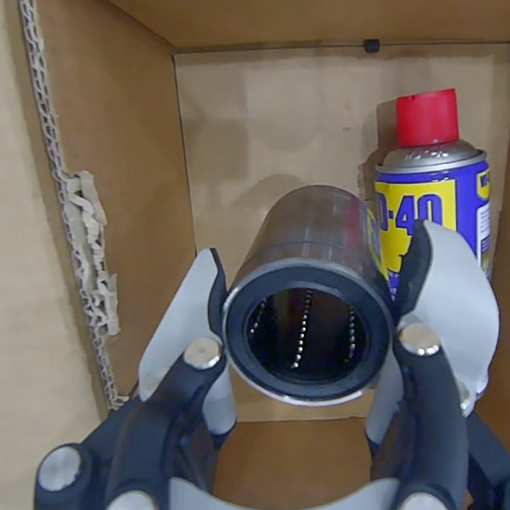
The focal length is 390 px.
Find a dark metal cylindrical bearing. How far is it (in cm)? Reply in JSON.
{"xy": [306, 318], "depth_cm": 12.2}
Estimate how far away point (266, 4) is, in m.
0.153
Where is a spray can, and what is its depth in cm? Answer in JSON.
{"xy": [437, 178], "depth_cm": 20.2}
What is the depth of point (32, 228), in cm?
11.0
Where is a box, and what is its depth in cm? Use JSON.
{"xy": [28, 124], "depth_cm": 10.2}
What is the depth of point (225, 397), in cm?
9.1
